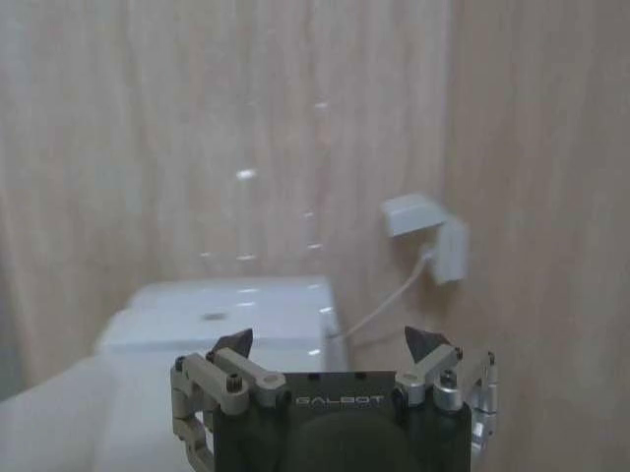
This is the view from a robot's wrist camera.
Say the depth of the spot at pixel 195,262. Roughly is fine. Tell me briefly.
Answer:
The depth is 73 centimeters.
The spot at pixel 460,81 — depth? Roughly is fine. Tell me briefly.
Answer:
The camera is 64 centimeters from the spot at pixel 460,81.
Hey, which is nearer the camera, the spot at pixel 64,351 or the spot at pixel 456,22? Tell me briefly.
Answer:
Pretty sure it's the spot at pixel 456,22.
